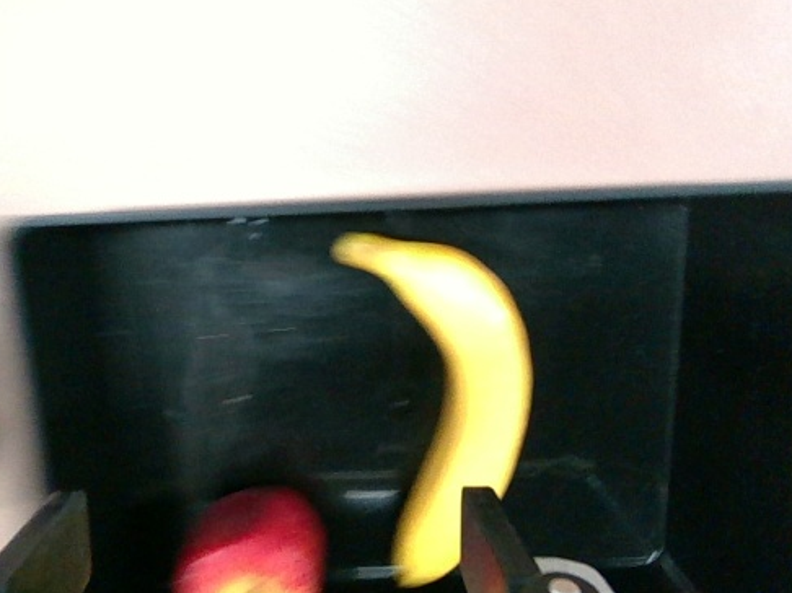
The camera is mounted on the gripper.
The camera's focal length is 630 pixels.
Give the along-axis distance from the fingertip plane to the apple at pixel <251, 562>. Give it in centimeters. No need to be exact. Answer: About 13 centimeters.
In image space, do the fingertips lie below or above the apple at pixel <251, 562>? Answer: Above.
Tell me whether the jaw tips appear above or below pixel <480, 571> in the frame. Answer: Above.
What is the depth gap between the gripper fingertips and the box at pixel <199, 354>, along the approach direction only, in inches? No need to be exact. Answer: About 7 inches.
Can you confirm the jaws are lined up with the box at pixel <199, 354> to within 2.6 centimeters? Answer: No.
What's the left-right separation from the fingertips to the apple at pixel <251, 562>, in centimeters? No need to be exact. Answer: Left 2 centimeters.
